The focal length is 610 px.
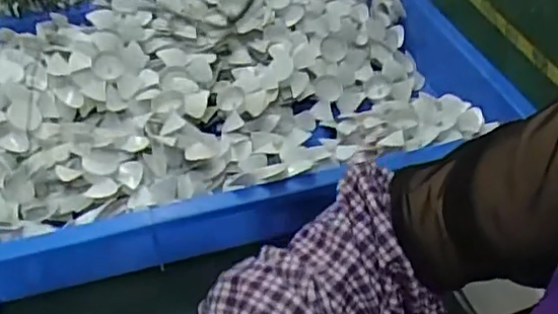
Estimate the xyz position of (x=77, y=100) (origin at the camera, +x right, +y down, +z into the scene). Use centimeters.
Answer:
(-19.5, -5.4, 59.8)

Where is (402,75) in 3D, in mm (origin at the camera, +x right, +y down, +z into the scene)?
(141, -93, 707)

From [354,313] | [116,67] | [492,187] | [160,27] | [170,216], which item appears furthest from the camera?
[160,27]

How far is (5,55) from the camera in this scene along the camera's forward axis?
2.155 ft

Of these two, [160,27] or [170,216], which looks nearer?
[170,216]

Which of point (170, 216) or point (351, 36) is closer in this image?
point (170, 216)

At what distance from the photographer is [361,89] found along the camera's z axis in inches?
27.58

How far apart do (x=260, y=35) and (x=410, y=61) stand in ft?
0.61

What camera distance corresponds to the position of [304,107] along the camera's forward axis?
0.69 metres

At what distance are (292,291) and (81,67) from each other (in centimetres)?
36.4

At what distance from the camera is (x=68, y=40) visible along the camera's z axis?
0.69m

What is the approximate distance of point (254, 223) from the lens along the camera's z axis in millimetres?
530

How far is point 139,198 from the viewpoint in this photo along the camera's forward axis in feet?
1.76

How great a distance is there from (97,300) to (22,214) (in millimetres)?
105

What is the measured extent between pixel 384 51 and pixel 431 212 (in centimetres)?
40.6

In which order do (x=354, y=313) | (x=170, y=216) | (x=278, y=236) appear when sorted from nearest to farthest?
(x=354, y=313)
(x=170, y=216)
(x=278, y=236)

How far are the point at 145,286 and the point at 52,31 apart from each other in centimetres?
32.8

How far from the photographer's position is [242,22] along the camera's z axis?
693mm

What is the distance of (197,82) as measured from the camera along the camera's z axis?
2.018 feet

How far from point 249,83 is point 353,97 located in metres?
0.12

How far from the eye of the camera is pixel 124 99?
2.001 feet

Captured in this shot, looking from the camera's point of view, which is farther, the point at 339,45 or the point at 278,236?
the point at 339,45

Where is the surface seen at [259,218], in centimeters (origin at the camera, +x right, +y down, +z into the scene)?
(-1.7, 5.3, 52.4)
